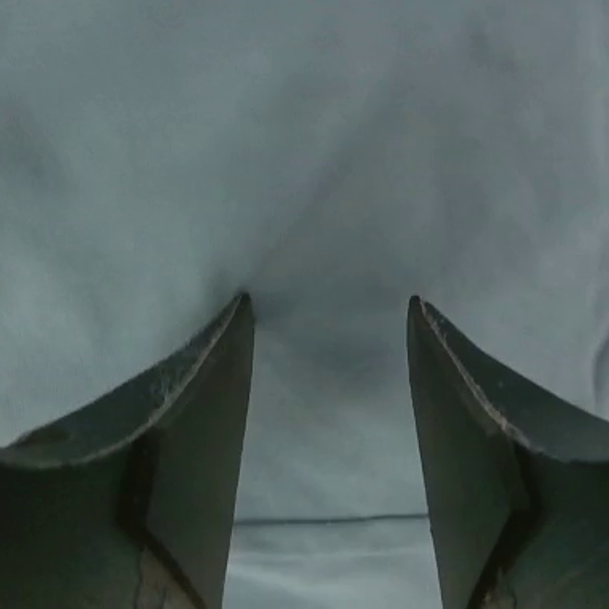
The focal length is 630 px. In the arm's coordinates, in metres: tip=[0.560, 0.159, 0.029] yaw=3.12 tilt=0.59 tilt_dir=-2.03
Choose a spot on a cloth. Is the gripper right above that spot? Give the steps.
Cloth: pixel (518, 82)
Spot straight below the gripper: (316, 295)
Offset right in the image ≈ 0.051 m
Offset up in the image ≈ 0.051 m
Image right, in the arm's axes = (cos(yaw), sin(yaw)) = (cos(3.12), sin(3.12)) = (-1.000, 0.022)
Image up, in the arm's axes = (-sin(yaw), cos(yaw)) = (-0.022, -1.000)
Move = offset right × image right + offset up × image up = 0.051 × (-1.000, 0.022) + 0.051 × (-0.022, -1.000) = (-0.052, -0.050) m
New position = tip + move = (0.560, 0.159) + (-0.052, -0.050) = (0.508, 0.109) m
Distance to move = √((-0.052)² + (-0.050)²) = 0.072 m
Lined up (within 0.02 m)? 0.072 ≥ 0.02, so no
